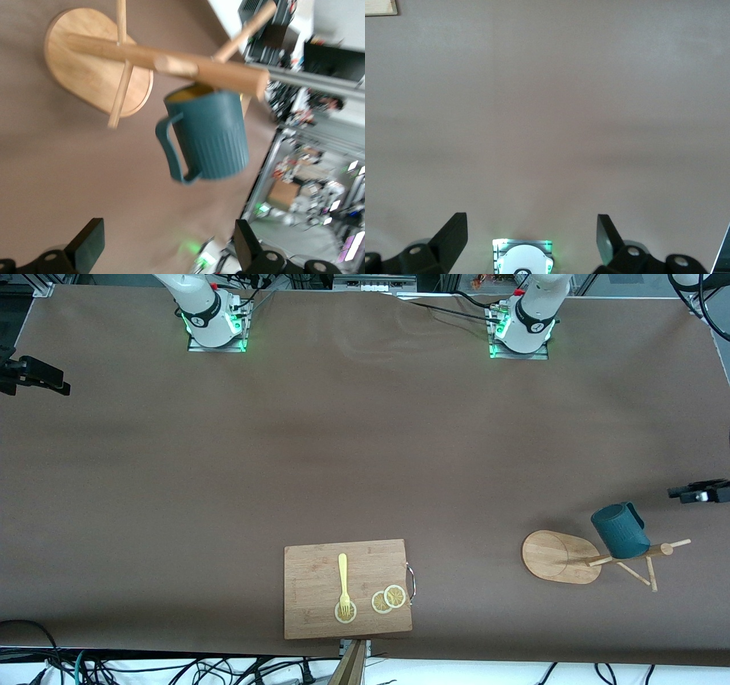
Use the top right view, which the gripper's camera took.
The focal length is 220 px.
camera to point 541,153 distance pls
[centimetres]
Looks like 63.4cm.

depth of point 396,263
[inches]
About 3.9in from the camera.

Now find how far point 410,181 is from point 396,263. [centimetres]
Roughly 65.9cm in a straight line.

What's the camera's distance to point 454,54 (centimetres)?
54.6cm, roughly.

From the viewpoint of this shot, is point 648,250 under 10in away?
Nope

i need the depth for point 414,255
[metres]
It's 0.101m away.

